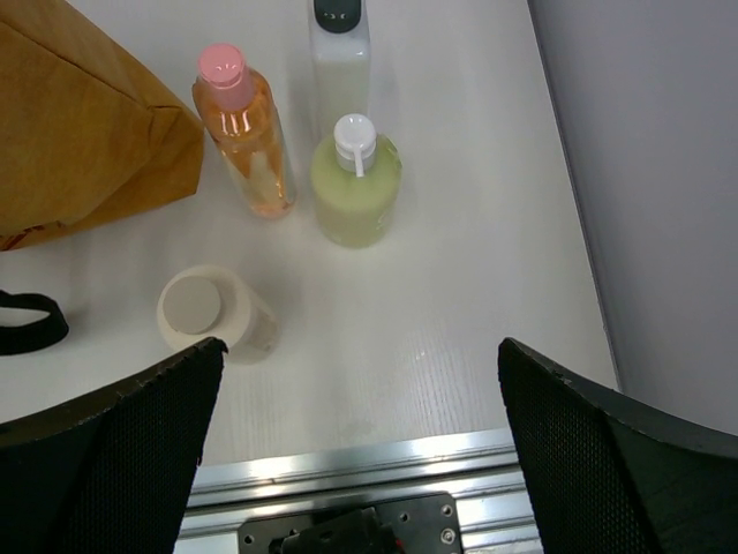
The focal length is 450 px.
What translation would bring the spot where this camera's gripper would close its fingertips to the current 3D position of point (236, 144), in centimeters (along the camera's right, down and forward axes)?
(-9.5, -12.1, 16.9)

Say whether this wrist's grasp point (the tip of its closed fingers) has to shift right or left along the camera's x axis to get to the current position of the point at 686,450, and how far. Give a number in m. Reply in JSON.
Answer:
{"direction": "right", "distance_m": 0.050}

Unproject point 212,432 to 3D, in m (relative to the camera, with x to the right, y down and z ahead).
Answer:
(-0.153, 0.140, 0.420)

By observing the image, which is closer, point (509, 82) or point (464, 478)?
point (464, 478)

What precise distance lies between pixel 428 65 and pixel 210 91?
30.9 cm

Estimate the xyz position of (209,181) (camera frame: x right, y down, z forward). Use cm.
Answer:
(-17.5, -11.0, 47.0)

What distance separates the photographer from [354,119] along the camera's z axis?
305mm

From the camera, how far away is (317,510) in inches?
15.99

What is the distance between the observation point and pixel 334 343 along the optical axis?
443 mm

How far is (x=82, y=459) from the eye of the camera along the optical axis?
7.4cm

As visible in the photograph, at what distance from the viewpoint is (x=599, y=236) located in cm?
48.6

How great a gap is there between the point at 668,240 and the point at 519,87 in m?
0.240

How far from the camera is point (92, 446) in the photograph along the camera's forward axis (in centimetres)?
7.6

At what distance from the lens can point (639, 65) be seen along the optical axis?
40.2 cm

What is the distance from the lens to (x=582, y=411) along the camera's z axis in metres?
0.091

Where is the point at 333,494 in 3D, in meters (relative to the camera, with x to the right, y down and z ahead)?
(-0.037, 0.197, 0.415)

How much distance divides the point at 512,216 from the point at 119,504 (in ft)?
1.488

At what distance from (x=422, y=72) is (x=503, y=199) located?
6.91 inches

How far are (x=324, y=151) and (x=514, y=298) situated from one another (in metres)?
0.245

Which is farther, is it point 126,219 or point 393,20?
point 393,20

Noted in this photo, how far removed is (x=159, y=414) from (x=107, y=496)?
0.88 inches

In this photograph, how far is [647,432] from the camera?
0.248ft

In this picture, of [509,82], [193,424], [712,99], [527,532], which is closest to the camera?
[193,424]

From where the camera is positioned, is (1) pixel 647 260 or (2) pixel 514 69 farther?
(2) pixel 514 69

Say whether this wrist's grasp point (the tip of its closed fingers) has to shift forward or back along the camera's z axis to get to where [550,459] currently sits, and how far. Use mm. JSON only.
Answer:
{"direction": "back", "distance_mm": 43}

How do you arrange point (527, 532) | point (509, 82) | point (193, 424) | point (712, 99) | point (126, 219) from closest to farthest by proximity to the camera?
point (193, 424) → point (712, 99) → point (527, 532) → point (126, 219) → point (509, 82)

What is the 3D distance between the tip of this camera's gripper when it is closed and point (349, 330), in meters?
0.299
